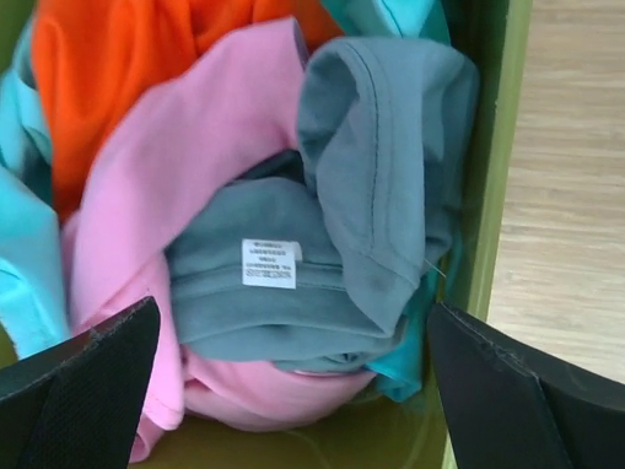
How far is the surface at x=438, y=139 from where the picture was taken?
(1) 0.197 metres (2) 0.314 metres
1

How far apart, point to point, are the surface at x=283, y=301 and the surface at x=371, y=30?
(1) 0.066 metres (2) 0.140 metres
2

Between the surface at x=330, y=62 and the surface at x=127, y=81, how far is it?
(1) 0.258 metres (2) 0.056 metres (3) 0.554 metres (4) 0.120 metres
4

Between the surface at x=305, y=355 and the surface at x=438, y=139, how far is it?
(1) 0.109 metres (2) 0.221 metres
1

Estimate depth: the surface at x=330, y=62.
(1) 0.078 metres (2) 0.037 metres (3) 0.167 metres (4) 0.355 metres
3

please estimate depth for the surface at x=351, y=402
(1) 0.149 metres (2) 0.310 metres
2

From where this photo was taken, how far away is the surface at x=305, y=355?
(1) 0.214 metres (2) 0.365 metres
1

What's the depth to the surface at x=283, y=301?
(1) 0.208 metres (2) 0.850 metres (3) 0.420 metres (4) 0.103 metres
1

